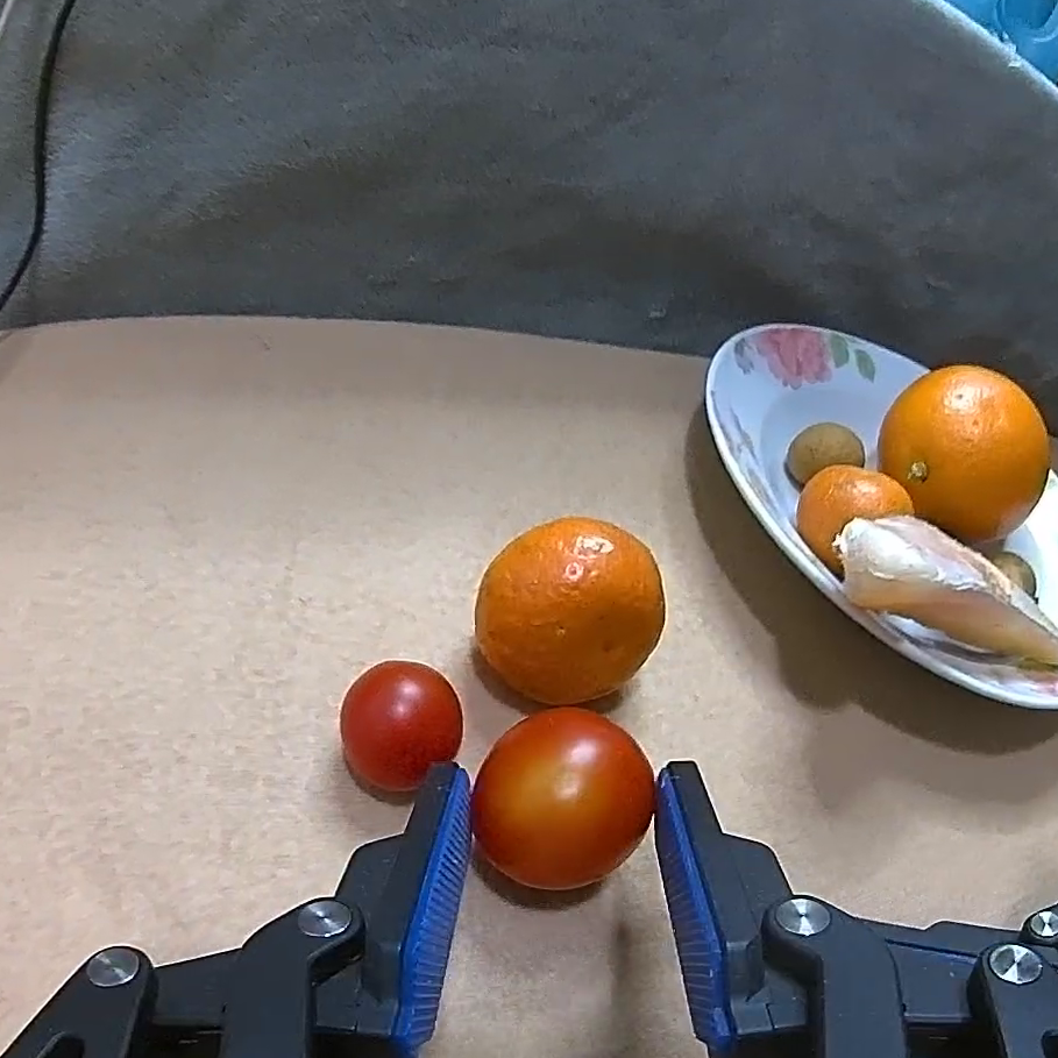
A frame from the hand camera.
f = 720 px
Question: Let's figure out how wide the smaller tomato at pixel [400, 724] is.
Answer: 2.3 cm

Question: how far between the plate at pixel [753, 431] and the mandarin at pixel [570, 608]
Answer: 12.1 cm

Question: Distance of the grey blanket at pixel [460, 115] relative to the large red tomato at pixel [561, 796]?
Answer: 20.1 cm

